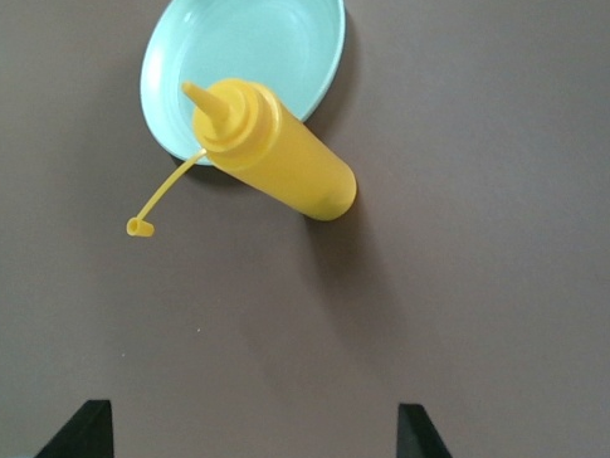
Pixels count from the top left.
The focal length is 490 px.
[request] What's the 3D distance the spot at <570, 11> to the spot at <92, 325> in cm?
[reply] 45.2
[request] What's the 3D distance the spot at <355, 300> to the spot at <96, 452> in cm?
[reply] 22.7
[request] What's the 3D distance the spot at <499, 240> to the spot at <183, 34> in cm?
[reply] 33.4
[request] Does the spot at <92, 325> or the spot at <96, 452> sit farther from the camera?
[reply] spot at <92, 325>
[request] Estimate the camera's range to the spot at <499, 240>. Answer in cm.
[reply] 30.9
[request] Is the spot at <570, 11> more distant from the camera than 20 centimetres? Answer yes or no.
[reply] Yes
[request] How far into the scene is the spot at <183, 34>, counting from the camera in cm?
[reply] 45.1
